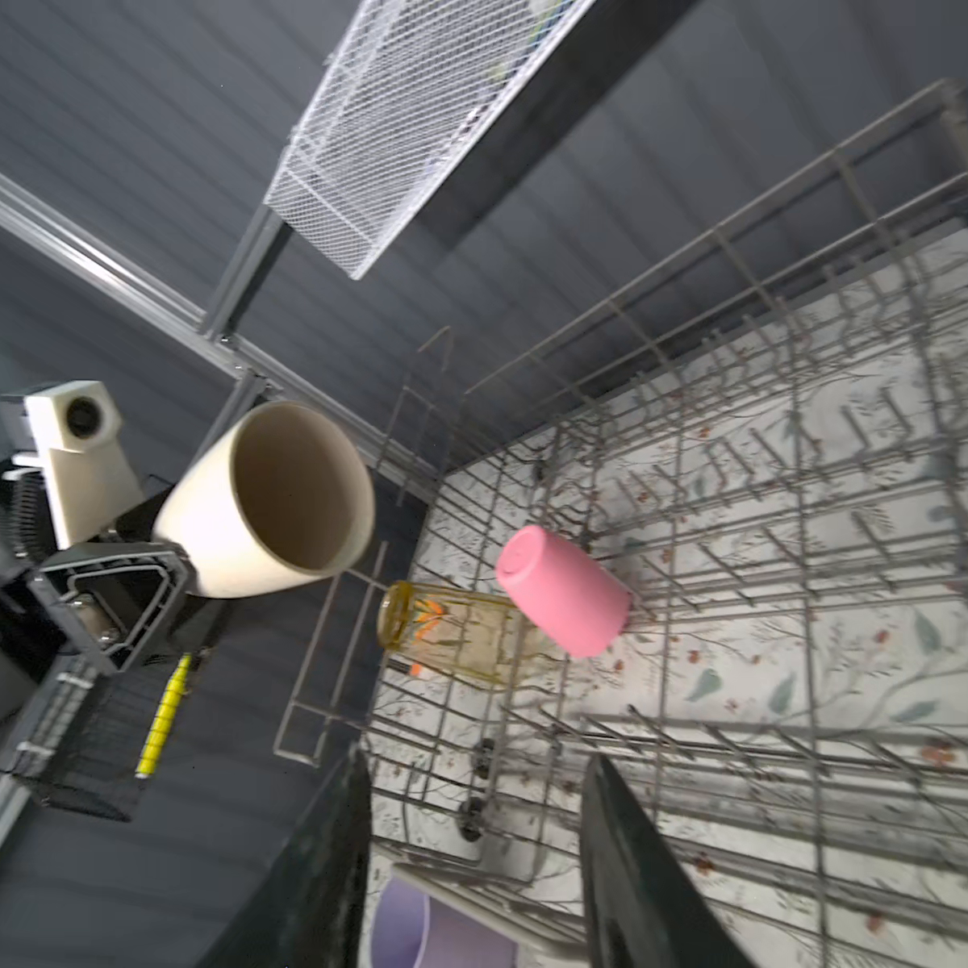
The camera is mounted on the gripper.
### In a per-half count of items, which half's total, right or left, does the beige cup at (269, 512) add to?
left

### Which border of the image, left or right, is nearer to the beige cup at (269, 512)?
left

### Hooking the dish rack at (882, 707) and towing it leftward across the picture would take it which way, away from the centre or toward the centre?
toward the centre

